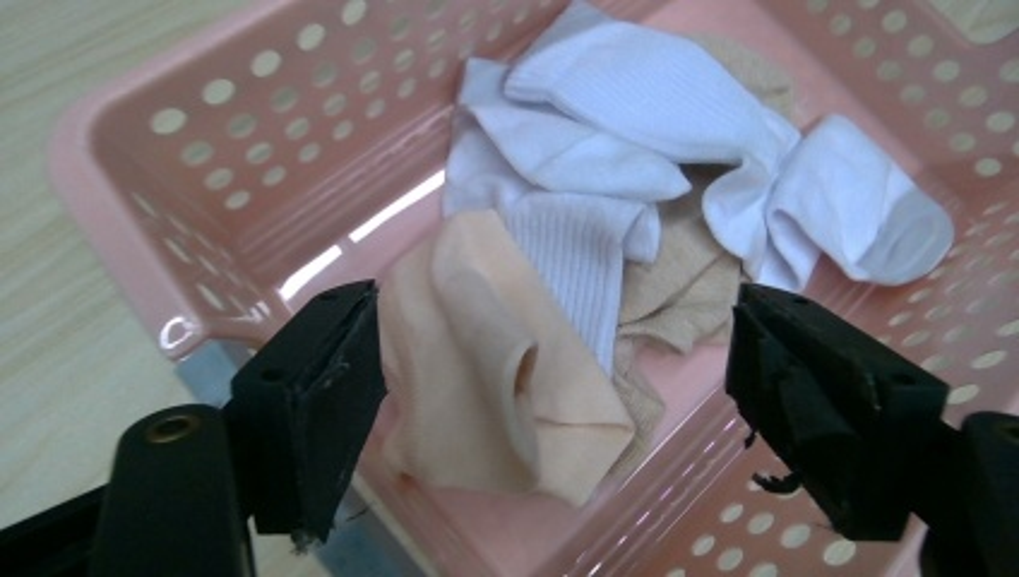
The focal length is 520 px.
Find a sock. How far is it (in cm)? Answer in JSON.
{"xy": [851, 210], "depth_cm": 22.4}
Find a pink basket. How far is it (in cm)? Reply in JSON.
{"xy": [248, 159], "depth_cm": 17.0}
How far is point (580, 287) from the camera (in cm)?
18.6
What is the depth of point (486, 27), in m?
0.208
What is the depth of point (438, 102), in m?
0.221
